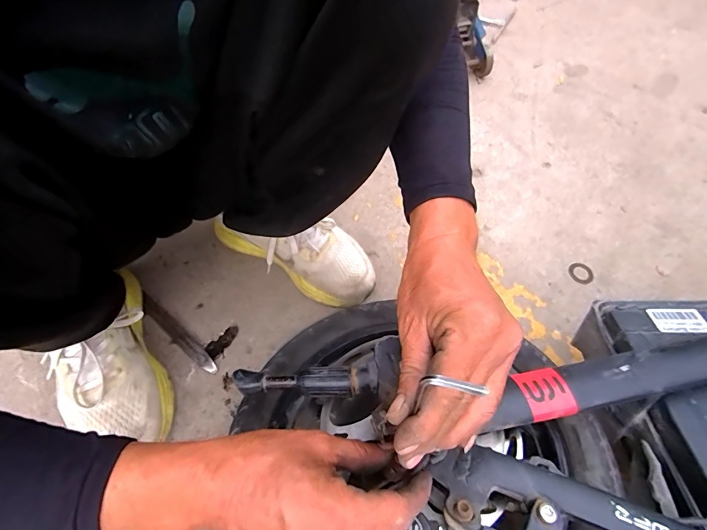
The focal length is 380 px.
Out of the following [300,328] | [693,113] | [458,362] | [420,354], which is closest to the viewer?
[458,362]

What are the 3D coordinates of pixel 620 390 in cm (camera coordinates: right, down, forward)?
(22.3, 10.5, 31.5)

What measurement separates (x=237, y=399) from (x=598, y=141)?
0.801 m

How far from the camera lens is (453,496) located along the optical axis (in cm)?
26.1

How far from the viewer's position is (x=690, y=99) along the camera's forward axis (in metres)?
0.845

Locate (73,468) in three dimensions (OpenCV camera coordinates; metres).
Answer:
(-0.156, 0.113, 0.210)

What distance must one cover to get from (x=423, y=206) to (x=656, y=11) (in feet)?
4.230

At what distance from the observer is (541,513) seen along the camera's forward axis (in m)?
0.243

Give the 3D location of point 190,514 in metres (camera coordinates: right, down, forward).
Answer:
(-0.097, 0.148, 0.224)

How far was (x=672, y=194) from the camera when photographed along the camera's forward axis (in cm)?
68.2

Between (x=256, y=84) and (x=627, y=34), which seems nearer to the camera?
(x=256, y=84)

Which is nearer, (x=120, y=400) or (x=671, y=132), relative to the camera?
(x=120, y=400)

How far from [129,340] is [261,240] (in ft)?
0.642

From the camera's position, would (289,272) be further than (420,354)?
Yes

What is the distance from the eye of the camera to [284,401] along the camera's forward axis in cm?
38.2

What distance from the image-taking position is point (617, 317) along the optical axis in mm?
409

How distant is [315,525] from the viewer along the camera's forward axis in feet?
0.666

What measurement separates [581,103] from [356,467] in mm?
887

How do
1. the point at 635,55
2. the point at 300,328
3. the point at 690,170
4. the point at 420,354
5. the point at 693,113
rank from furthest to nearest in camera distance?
the point at 635,55, the point at 693,113, the point at 690,170, the point at 300,328, the point at 420,354

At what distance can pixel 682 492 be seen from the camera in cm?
30.4

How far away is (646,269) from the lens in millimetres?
615

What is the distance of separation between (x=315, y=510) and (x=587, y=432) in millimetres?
261

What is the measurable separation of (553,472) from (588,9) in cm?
123.1
